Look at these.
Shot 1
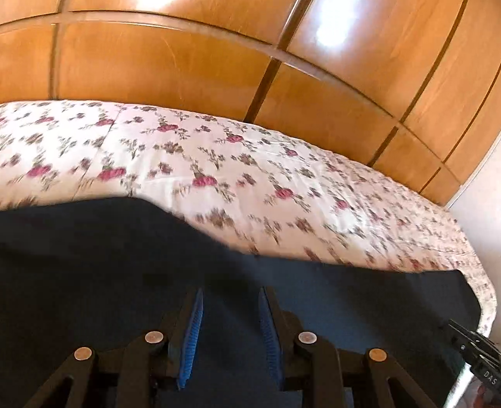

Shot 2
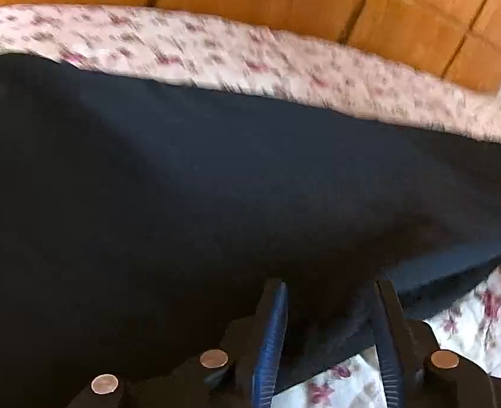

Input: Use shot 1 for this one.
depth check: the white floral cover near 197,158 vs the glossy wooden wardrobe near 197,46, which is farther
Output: glossy wooden wardrobe
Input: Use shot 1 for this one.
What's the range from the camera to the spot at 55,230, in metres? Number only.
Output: 0.127
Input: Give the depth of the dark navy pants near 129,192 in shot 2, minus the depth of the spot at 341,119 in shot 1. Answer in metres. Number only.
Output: -0.316
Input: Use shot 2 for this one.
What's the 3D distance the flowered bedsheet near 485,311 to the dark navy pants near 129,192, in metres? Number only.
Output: 0.235
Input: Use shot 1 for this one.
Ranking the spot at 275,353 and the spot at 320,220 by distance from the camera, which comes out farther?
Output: spot at 320,220
